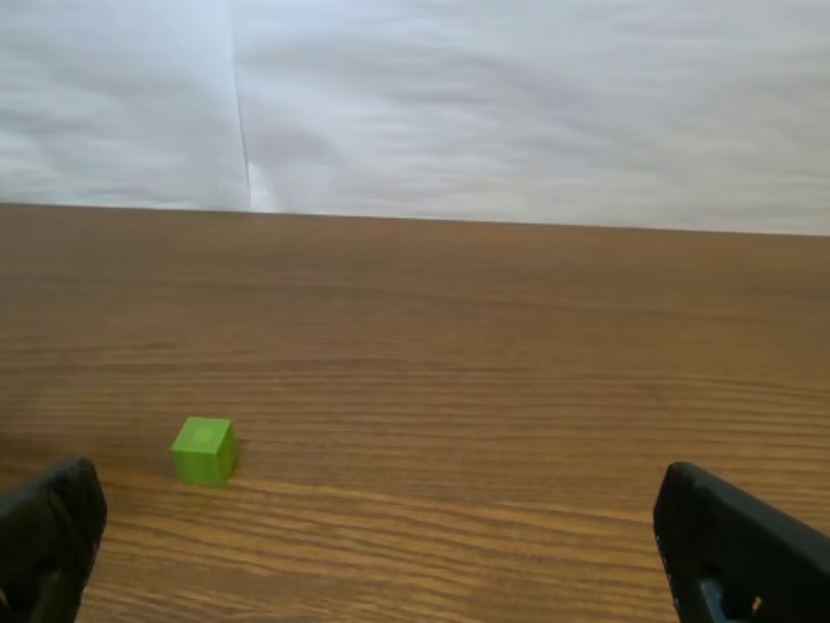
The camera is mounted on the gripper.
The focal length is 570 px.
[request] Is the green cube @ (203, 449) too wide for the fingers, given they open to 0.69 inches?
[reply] Yes
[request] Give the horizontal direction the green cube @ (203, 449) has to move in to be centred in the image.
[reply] right
